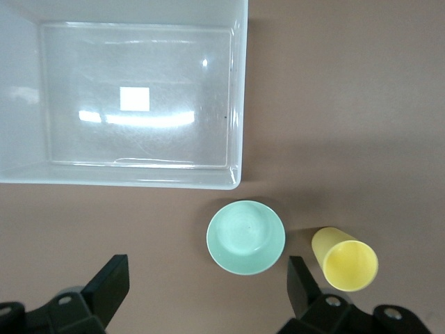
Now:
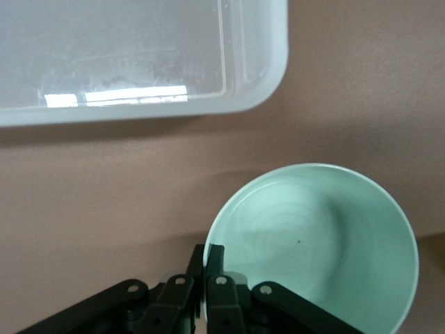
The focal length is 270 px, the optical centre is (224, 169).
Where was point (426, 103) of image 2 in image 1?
[302, 176]
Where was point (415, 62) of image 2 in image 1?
[298, 160]
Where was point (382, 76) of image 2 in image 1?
[285, 164]
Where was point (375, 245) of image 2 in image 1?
[276, 228]
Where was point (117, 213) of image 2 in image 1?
[177, 207]
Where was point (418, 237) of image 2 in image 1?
[298, 228]
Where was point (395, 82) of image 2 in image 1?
[290, 167]
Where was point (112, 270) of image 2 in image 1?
[172, 231]
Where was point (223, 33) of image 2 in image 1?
[226, 143]
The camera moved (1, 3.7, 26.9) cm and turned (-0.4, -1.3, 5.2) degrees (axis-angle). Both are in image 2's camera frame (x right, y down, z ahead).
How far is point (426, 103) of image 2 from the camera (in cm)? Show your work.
Same point in image 1: (302, 176)
Lens distortion: small
Without the rotation = (302, 176) rotated by (0.4, 1.3, -5.2) degrees = (309, 167)
Disparity in x = 309 - 426 = -117 px
Pixels from centre = 309 - 224 = 85 px
Depth = (focal length * move right - pixels from centre * move ahead) / disparity = (270 * 1 - 85 * 26.9) / (-117) = (270 - 2286.5) / (-117) = -2016.5 / (-117) = 17.2 cm
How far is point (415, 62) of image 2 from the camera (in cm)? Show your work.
Same point in image 1: (298, 160)
Lens distortion: small
Without the rotation = (298, 160) rotated by (0.4, 1.3, -5.2) degrees = (303, 151)
Disparity in x = 303 - 415 = -112 px
Pixels from centre = 303 - 224 = 79 px
Depth = (focal length * move right - pixels from centre * move ahead) / disparity = (270 * 1 - 79 * 26.9) / (-112) = (270 - 2125.1) / (-112) = -1855.1 / (-112) = 16.6 cm
